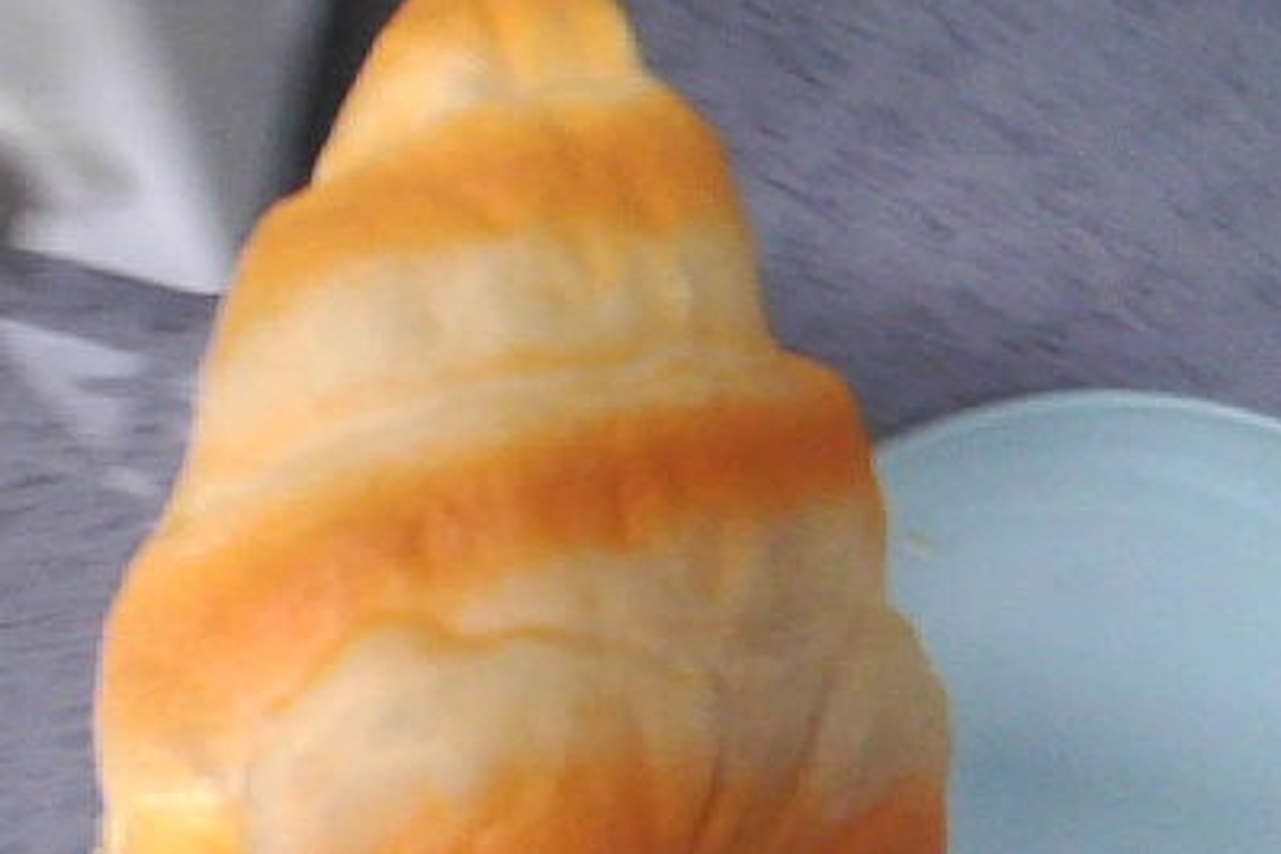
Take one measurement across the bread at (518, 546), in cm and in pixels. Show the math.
Actual size ≈ 5.7 cm
Edges: (133, 563), (883, 531)
Apparent size = √((883 - 133)² + (563 - 531)²) = 751 px
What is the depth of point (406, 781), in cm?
9.3
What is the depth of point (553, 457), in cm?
10.4
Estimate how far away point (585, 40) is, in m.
0.12
